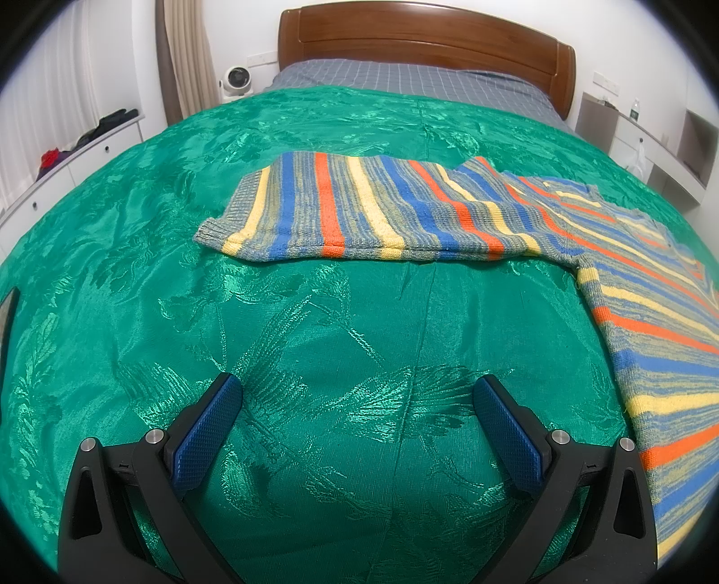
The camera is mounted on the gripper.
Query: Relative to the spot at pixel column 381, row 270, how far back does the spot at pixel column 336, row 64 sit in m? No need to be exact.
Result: 0.91
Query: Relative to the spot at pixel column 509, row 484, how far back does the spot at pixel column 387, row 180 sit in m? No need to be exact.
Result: 0.12
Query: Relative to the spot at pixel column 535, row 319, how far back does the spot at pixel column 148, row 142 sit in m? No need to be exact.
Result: 0.26
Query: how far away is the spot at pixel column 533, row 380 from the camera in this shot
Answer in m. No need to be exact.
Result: 0.10
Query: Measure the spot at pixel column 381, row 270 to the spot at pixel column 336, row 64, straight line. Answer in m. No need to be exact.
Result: 1.50
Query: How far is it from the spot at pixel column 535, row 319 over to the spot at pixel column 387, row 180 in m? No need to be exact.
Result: 0.13
